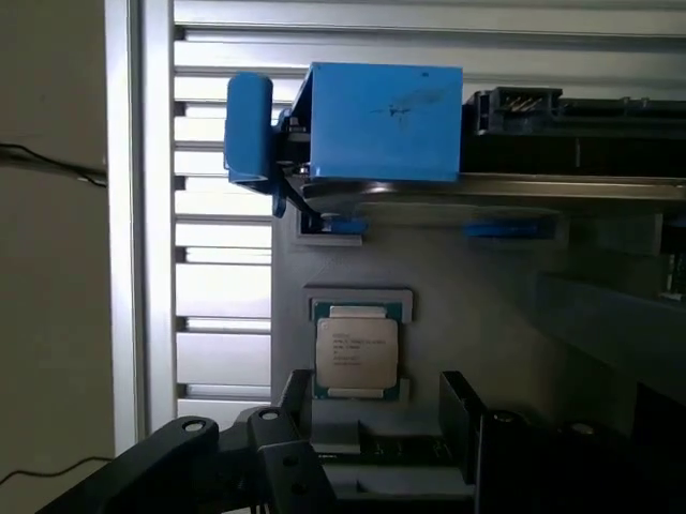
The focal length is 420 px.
Check whether the distance from the camera to the spot at pixel x=223, y=417 exceeds 10 centimetres.
Answer:
yes
Check whether the distance from the camera to the spot at pixel x=554, y=186 exceeds 19 centimetres.
Answer:
no
Check whether the distance from the camera to the spot at pixel x=106, y=477 exceeds 3 centimetres.
Answer:
yes
Check whether the distance from the camera to the spot at pixel x=298, y=463 exceeds 5 centimetres.
Answer:
yes
Check whether the distance from the camera to the spot at pixel x=450, y=114 exceeds 3 centimetres.
Answer:
yes
Check whether the distance from the camera to the spot at pixel x=396, y=40 exceeds 30 centimetres.
Answer:
no
Find the distance between the spot at pixel x=266, y=315 and the camera. Round it. Say it as you would aloud.
Answer:
twenty-three centimetres
